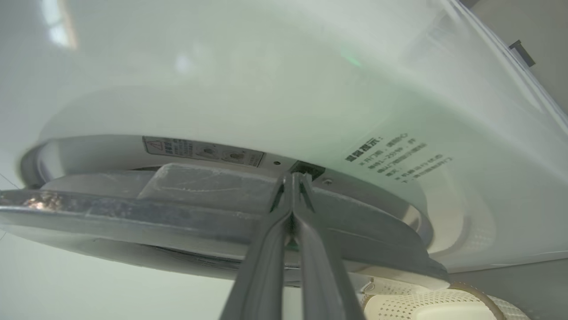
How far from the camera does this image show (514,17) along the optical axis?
0.434 m
